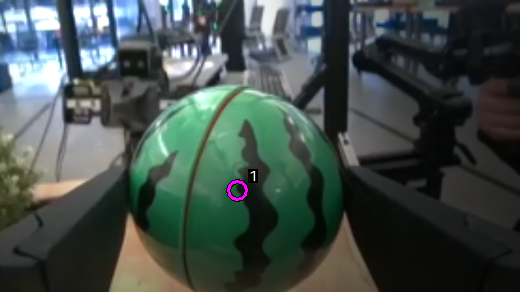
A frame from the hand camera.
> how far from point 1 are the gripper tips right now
2.4 cm
